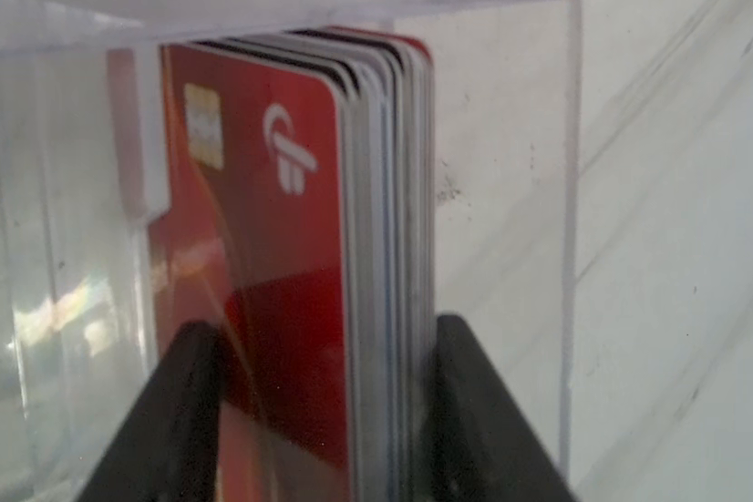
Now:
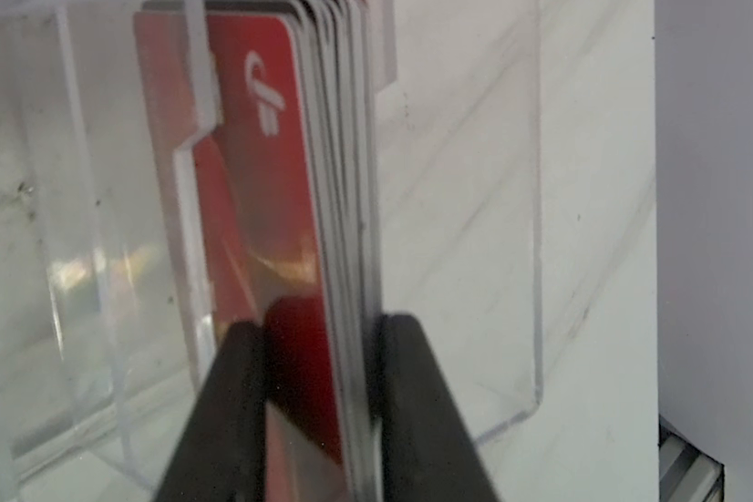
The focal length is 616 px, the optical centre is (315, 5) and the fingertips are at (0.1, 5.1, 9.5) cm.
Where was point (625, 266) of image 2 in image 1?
[741, 348]
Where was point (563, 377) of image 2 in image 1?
[665, 462]
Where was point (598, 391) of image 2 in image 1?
[704, 480]
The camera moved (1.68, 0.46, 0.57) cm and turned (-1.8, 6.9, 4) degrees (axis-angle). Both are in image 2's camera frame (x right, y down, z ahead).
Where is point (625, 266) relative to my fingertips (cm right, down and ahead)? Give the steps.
Match in image 1: (741, 348)
Lens distortion: small
Without the rotation = (741, 348) rotated by (1.8, -6.9, -4) degrees = (654, 274)
Disparity in x = 654 - 625 = 29 px
Pixels from centre = 654 - 315 = 339 px
Depth = (focal length × move right - pixels from centre × move ahead) / disparity = (616 × 1.68 - 339 × 0.57) / 29 = (1034.88 - 193.23) / 29 = 841.65 / 29 = 29.0 cm
Right of the camera ≈ 14.7 cm
Down from the camera ≈ 11.5 cm
Offset = (right, down, depth) - fingertips = (14.7, 11.5, 29.0) - (0.1, 5.1, 9.5) = (14.6, 6.4, 19.5) cm
Between the fingers? no
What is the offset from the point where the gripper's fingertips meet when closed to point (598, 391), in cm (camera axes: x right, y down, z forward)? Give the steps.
Match in image 1: (704, 480)
Lens distortion: small
Without the rotation = (704, 480) rotated by (1.8, -6.9, -4) degrees = (628, 397)
Disparity in x = 628 - 598 = 30 px
Pixels from centre = 628 - 315 = 313 px
Depth = (focal length × move right - pixels from centre × move ahead) / disparity = (616 × 1.68 - 313 × 0.57) / 30 = (1034.88 - 178.41) / 30 = 856.47 / 30 = 28.5 cm
Right of the camera ≈ 13.1 cm
Down from the camera ≈ 16.8 cm
Offset = (right, down, depth) - fingertips = (13.1, 16.8, 28.5) - (0.1, 5.1, 9.5) = (13.0, 11.7, 19.0) cm
Between the fingers? no
